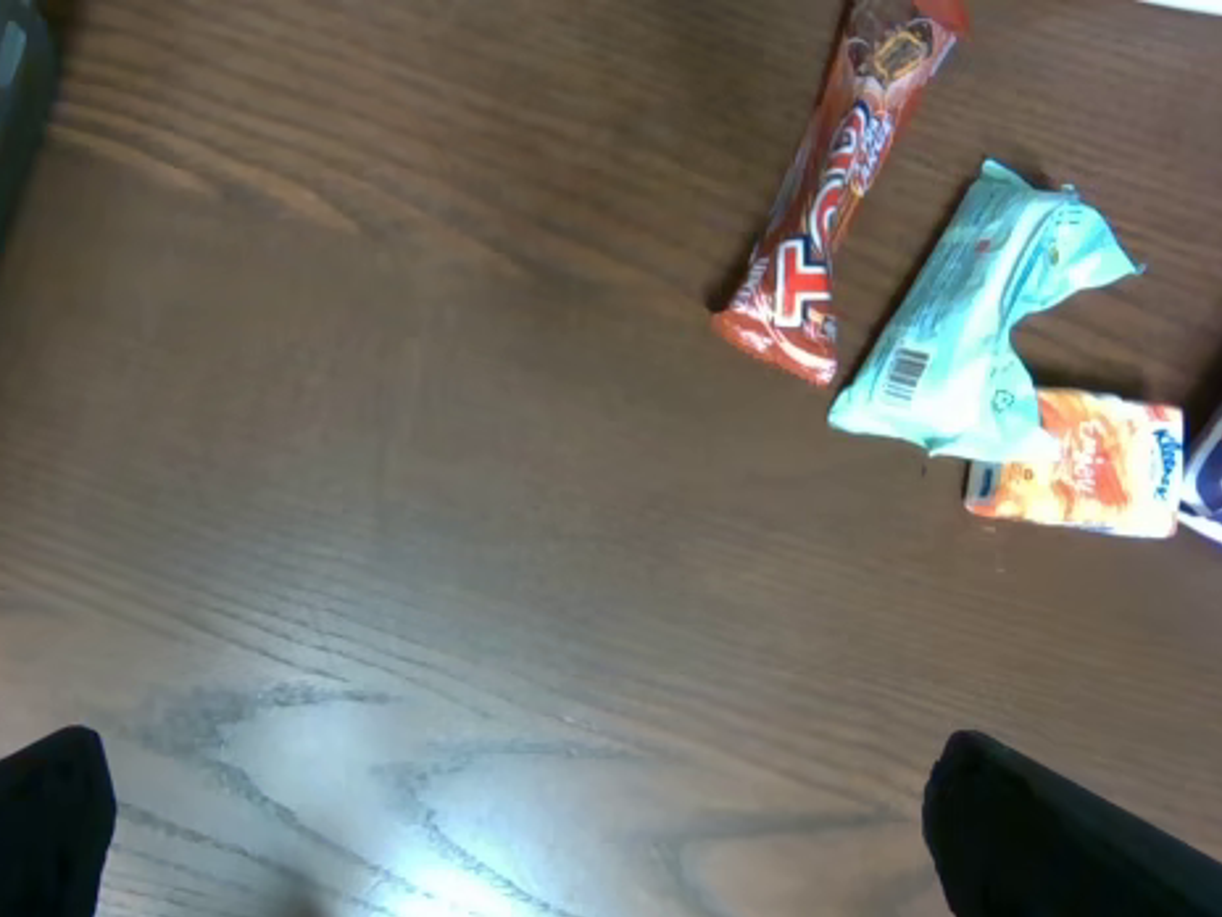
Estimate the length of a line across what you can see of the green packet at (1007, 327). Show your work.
True size ≈ 10.5 cm
Opposite edges: (930, 451), (1083, 206)
Size in pixels = √((1083 − 930)² + (451 − 206)²) = 289 px
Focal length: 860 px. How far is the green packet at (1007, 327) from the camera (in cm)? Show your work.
Distance = focal length × true size ÷ size in pixels = 860 × 10.5 ÷ 289 = 31.2 cm
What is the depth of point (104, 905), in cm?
35.6
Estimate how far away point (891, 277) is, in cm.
36.2
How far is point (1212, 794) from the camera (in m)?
0.368
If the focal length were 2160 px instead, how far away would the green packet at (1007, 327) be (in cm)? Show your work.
Distance = focal length × true size ÷ size in pixels = 2160 × 10.5 ÷ 289 = 78.5 cm
